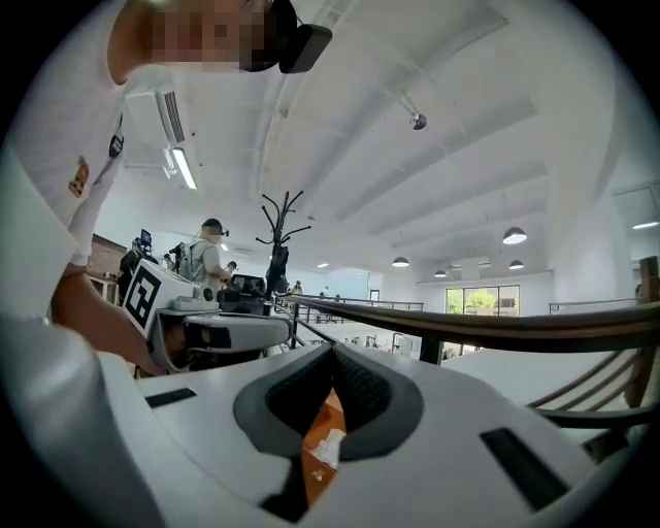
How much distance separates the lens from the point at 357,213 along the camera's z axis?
5289mm

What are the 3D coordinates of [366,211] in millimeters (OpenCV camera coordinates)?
(1213, -1838, 5143)

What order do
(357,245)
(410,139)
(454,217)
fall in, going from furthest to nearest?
(357,245)
(454,217)
(410,139)

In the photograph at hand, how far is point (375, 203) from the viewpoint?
462.6cm

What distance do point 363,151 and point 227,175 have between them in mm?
3536

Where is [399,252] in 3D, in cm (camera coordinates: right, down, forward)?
(329.1, -62.8, 715.2)

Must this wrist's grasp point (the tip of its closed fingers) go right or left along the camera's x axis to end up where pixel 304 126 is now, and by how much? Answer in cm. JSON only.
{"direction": "left", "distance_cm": 49.9}

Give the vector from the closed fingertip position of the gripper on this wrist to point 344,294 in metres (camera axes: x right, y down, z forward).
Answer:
(0.654, 1.351, 7.241)

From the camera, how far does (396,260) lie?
5217 millimetres

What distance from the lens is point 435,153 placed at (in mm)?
2494

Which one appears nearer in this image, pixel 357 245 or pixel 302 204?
pixel 302 204

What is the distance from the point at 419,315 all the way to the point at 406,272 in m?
8.084

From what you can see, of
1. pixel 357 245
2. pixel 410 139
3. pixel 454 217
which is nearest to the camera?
pixel 410 139

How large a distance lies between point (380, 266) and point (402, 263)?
2.010 meters

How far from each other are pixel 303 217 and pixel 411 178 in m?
3.685

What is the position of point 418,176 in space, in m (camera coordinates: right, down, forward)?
(2.137, -2.179, 3.250)

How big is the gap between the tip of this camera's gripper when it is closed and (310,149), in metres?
3.824

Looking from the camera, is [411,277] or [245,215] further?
[411,277]

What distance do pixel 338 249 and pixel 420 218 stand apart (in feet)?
10.965

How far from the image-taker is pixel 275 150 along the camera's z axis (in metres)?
2.651

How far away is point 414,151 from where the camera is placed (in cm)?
260.5

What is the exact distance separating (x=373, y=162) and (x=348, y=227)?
10.503 feet

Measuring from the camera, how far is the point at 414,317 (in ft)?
1.407

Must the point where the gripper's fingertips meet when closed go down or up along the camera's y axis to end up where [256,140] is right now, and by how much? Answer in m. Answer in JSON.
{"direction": "up", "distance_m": 2.506}

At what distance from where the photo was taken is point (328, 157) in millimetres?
3110

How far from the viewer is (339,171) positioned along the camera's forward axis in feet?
11.461

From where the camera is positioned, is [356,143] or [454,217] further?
[454,217]
